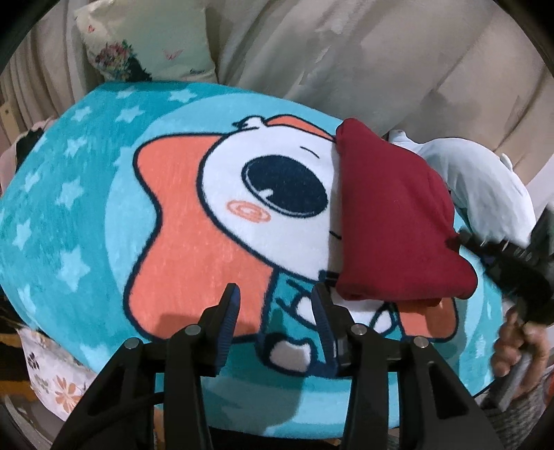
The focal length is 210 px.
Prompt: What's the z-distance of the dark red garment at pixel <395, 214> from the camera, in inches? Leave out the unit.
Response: 7.3

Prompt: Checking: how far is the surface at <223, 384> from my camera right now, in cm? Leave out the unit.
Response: 14.9

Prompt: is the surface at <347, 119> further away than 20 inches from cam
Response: no

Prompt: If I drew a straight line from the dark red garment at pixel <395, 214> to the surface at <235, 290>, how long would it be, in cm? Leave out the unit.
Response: 16.5

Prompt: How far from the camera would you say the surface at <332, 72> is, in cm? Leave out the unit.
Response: 32.8

